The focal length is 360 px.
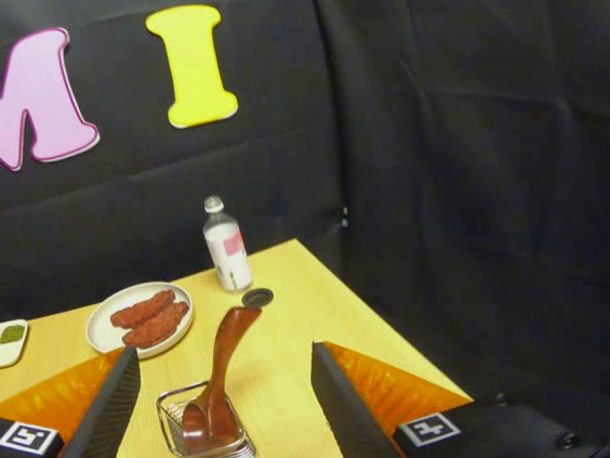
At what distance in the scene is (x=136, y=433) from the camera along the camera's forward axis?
329 millimetres

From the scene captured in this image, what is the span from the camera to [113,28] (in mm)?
503

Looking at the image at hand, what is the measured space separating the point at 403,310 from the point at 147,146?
2.603 feet

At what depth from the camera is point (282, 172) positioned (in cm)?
81.5

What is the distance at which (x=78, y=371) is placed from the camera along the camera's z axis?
0.342 ft

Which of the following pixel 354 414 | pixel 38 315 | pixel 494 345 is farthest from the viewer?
pixel 494 345

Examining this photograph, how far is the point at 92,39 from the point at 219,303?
2.041 ft

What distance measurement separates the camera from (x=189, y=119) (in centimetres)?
65.9

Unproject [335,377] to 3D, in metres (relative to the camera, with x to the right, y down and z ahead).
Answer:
(0.015, 0.063, 0.122)

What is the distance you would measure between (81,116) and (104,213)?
23.7 centimetres

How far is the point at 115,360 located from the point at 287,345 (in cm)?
36.0

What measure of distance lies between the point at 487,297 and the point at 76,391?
0.82 meters

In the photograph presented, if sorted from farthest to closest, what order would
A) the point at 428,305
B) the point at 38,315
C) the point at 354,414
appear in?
the point at 428,305, the point at 38,315, the point at 354,414

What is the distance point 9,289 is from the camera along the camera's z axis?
1.904 feet

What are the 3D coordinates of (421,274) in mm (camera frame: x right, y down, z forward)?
(297, 132, 845)

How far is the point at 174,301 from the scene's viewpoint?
57.0 centimetres

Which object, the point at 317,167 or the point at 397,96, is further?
the point at 317,167

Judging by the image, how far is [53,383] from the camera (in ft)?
0.30

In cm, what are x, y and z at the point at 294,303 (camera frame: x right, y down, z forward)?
(-1.2, 13.1, 53.5)

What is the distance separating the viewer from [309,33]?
2.396ft

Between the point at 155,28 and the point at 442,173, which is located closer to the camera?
the point at 155,28

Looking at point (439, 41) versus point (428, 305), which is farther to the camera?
point (428, 305)

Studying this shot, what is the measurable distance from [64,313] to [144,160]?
0.40 m
